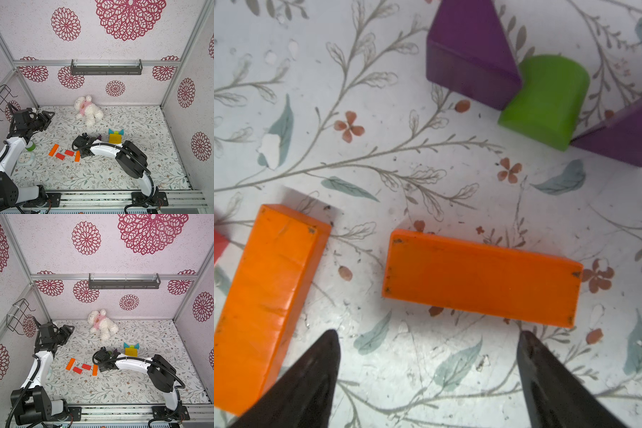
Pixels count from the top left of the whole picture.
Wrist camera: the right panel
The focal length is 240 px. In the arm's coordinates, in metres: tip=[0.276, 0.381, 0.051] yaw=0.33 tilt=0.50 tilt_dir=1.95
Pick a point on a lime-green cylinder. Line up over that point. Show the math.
Lime-green cylinder: pixel (546, 98)
Spot straight below the gripper: (431, 317)
Error right in the picture: about 0.050 m
Error up in the picture: about 0.097 m
Picture right, in the arm's axes = (cos(yaw), sin(yaw)) = (cos(0.33), sin(0.33)) = (0.946, 0.324)
Picture up, in the arm's axes = (-sin(yaw), cos(yaw)) = (-0.324, 0.946)
Move = error right * picture right + error up * picture up = 0.050 * (0.946, 0.324) + 0.097 * (-0.324, 0.946) = (0.016, 0.108) m
Target = tip + move = (0.276, 0.381) + (0.016, 0.108) = (0.292, 0.489) m
Length of the move = sqrt(0.016^2 + 0.108^2) = 0.109 m
Already lined up (within 0.02 m)? 0.109 >= 0.02, so no
